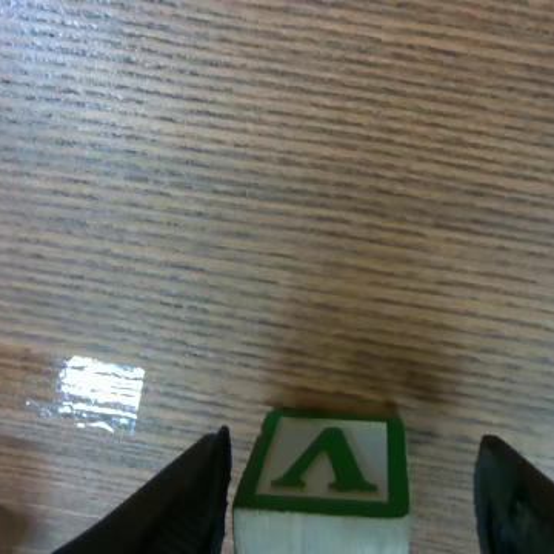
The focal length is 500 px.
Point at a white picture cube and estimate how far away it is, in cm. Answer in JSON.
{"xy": [320, 500], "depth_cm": 8.3}
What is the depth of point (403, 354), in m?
0.10
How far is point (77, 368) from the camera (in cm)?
11.0
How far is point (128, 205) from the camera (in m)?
0.10
